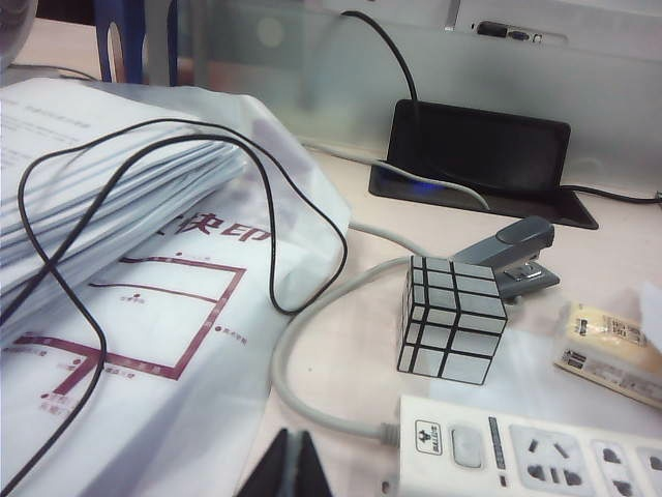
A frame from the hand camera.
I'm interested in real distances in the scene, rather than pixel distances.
Tell me the distance between pixel (221, 331) and pixel (133, 79).
=> roughly 13.9 inches
Pixel (622, 440) to pixel (450, 478), how far?
=> roughly 3.9 inches
Less than 20 inches from the camera: is that where pixel (132, 383) is? Reply YES or NO.
=> YES
For this image, determine the depth of pixel (622, 440).
=> roughly 9.5 inches
Pixel (133, 79) or pixel (221, 331): which one is nearer the camera?
=> pixel (221, 331)
